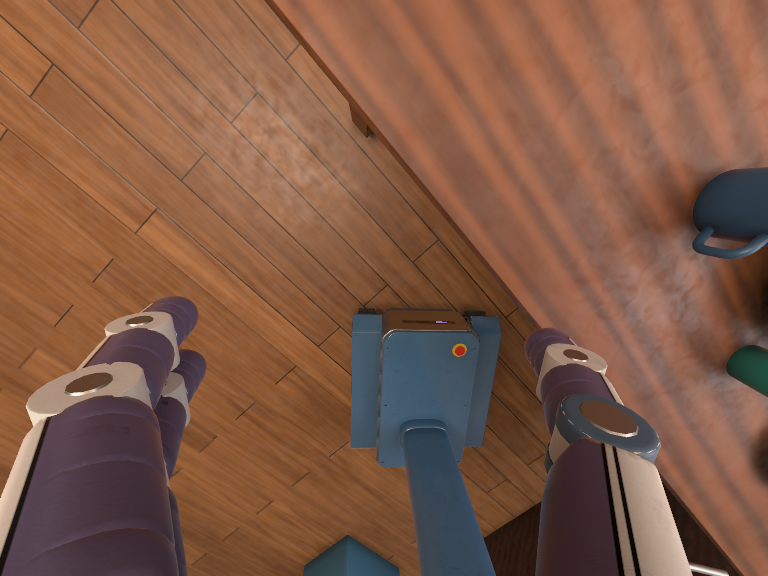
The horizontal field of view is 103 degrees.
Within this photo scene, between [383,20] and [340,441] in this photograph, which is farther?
[340,441]

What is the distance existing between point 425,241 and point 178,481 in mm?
1595

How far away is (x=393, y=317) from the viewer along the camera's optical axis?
1.06 metres

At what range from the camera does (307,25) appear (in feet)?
1.03

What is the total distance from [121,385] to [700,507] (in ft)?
3.10

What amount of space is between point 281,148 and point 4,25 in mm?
811

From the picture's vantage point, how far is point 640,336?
458mm

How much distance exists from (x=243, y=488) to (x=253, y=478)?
0.08 metres

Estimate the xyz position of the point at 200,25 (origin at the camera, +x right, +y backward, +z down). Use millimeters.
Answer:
(-541, -898, -775)

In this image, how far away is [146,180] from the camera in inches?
40.18

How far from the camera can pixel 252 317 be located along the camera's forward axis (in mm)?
1198

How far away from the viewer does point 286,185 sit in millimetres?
1051

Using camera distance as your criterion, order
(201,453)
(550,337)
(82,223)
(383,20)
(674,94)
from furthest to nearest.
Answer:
(201,453) > (82,223) > (674,94) > (383,20) > (550,337)

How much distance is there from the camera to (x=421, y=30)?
12.62 inches

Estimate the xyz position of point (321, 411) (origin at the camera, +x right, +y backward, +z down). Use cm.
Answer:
(-27.9, -135.9, 55.2)

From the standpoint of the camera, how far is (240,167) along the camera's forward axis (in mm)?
1025

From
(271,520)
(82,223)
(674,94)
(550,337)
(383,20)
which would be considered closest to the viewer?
(550,337)

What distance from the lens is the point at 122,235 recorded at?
107.2 cm

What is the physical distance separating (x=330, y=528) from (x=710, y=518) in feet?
5.19

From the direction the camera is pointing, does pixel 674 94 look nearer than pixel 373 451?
Yes

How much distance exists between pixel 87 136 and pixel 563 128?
4.402ft

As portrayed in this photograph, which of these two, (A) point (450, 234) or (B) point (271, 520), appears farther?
(B) point (271, 520)

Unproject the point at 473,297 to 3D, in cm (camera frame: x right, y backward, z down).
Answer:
(36.1, -122.6, 3.8)
